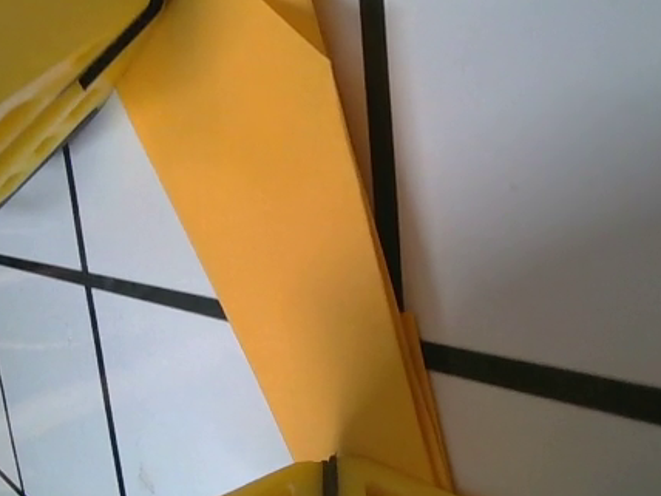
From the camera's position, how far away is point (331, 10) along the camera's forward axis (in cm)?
8.0

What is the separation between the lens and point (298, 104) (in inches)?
3.30

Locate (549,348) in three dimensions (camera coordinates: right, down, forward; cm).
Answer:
(2.4, 1.1, 6.7)

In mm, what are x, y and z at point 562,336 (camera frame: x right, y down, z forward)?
(25, 9, 65)

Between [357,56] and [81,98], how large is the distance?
0.163 feet

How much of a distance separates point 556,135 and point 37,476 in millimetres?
226

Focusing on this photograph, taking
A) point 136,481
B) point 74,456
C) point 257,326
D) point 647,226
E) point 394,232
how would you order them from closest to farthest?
point 647,226 → point 394,232 → point 257,326 → point 136,481 → point 74,456

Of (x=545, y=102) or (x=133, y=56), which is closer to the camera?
(x=545, y=102)

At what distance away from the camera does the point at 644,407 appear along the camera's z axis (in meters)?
0.060

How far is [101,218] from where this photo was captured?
141 mm

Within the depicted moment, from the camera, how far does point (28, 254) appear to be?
0.181m

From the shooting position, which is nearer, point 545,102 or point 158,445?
point 545,102

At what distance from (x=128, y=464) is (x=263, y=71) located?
0.115m

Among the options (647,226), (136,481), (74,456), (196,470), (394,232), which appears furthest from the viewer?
(74,456)

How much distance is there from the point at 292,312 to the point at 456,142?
3.7 cm

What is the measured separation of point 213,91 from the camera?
9.6 centimetres

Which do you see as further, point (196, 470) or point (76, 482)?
point (76, 482)

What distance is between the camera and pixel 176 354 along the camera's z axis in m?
0.127

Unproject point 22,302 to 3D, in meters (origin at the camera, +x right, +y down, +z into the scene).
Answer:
(-0.100, 0.018, 0.194)

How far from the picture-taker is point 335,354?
8.8cm

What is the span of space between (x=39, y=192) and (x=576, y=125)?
148 mm

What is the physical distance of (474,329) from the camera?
7.3 cm

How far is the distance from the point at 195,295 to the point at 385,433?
50mm
